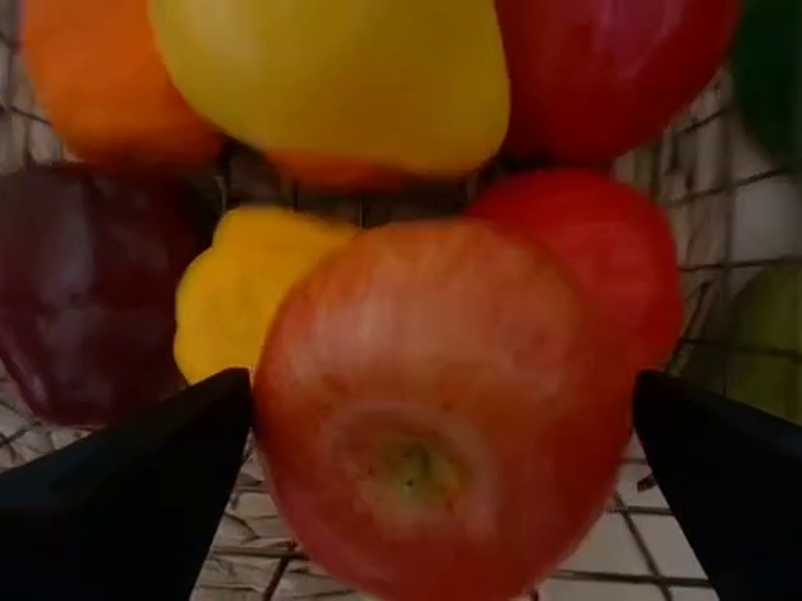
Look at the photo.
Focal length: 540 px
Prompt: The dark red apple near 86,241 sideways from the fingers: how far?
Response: left by 4.1 inches

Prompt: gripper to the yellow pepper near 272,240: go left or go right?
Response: left

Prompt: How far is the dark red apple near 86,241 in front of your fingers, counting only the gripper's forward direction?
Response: roughly 2.2 inches

